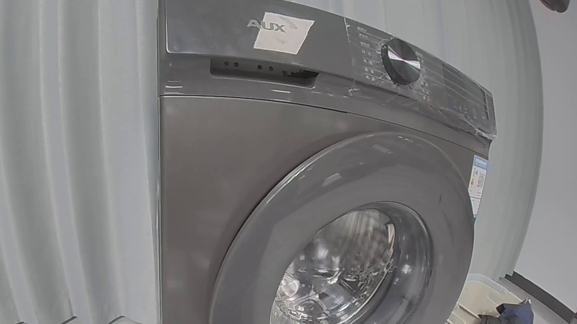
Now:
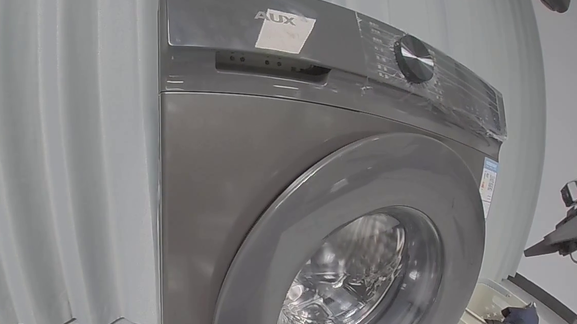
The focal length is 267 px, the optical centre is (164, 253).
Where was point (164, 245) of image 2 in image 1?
[163, 239]
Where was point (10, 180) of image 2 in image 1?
[13, 179]
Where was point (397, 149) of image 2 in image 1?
[383, 148]
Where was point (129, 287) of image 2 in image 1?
[129, 285]
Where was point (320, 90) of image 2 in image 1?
[310, 93]
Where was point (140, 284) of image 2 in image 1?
[140, 281]
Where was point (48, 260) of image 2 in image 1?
[50, 258]
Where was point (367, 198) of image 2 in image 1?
[355, 194]
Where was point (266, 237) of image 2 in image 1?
[258, 231]
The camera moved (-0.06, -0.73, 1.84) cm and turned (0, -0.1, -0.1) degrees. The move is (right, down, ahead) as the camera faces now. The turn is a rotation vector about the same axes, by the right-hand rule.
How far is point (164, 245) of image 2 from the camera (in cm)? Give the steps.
In image 1: (163, 239)
Lens distortion: small
Without the rotation = (163, 239) rotated by (0, 0.1, 0.1) degrees = (163, 239)
Disparity in y = 239 − 245 = -6 px, too small to triangulate
Estimated depth ≈ 29.5 cm
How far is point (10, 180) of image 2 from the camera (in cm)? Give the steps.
In image 1: (13, 179)
Lens distortion: too large to triangulate
Estimated depth ≈ 69.6 cm
